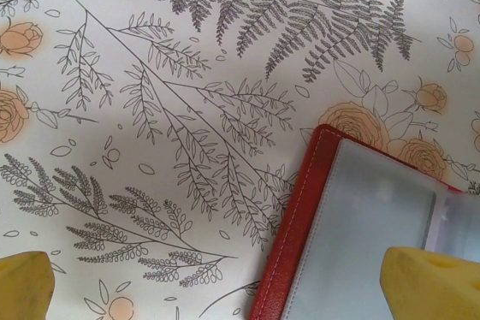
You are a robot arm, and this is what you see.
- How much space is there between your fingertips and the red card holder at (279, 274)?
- 0.070 m
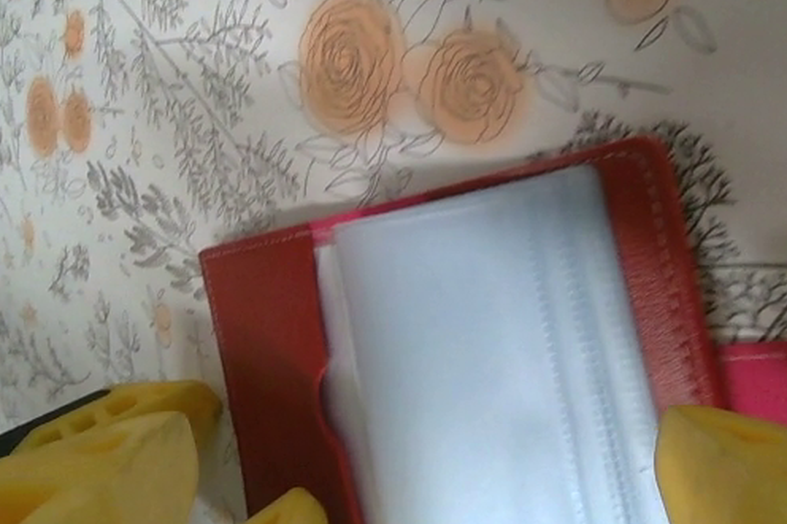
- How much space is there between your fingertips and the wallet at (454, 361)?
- 0.050 m
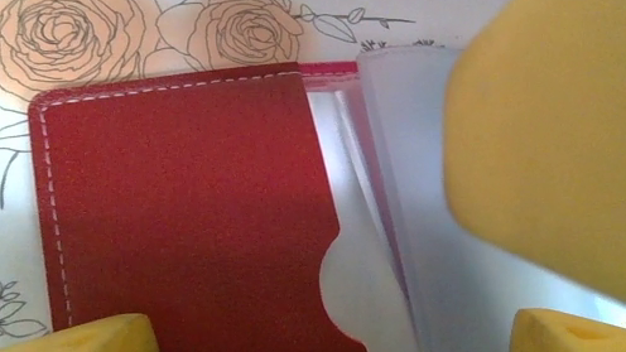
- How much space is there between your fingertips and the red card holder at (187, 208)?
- 0.039 m
